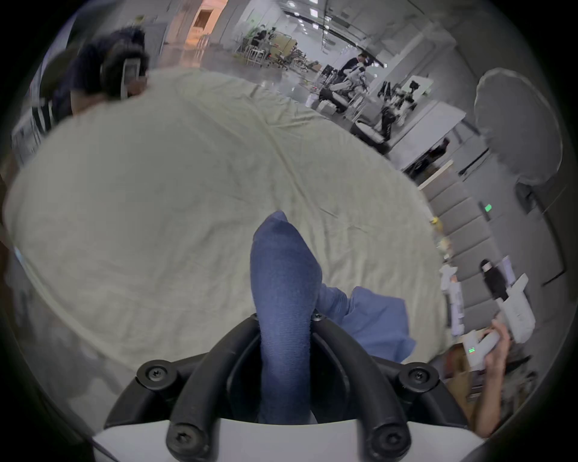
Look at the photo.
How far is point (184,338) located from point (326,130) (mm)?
Roughly 878 mm in a straight line.

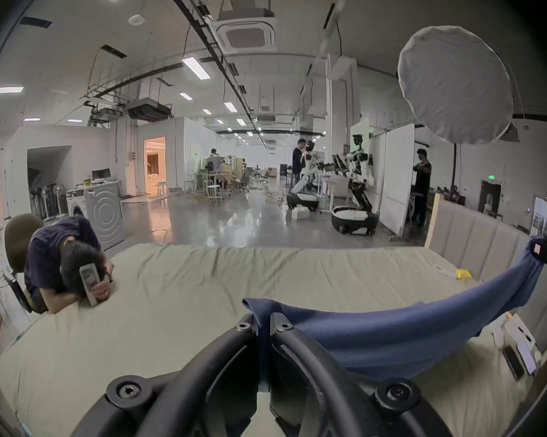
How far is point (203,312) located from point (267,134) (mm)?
Roughly 7202 mm in a straight line.

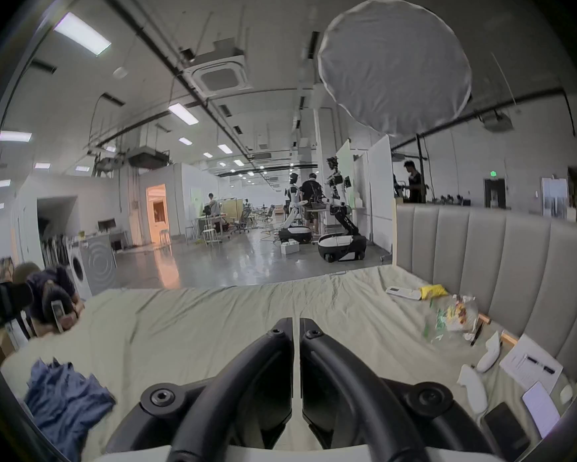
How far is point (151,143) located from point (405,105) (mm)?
Roughly 7886 mm in a straight line.

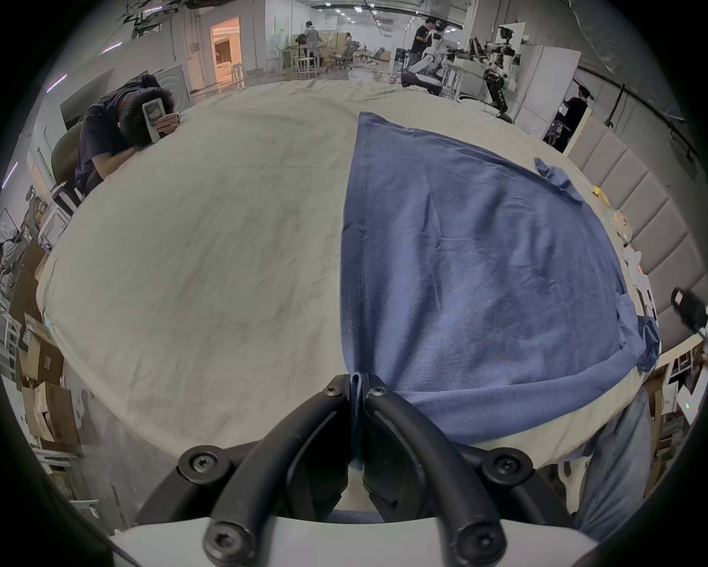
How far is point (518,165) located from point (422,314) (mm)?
Roughly 422 mm in a straight line.

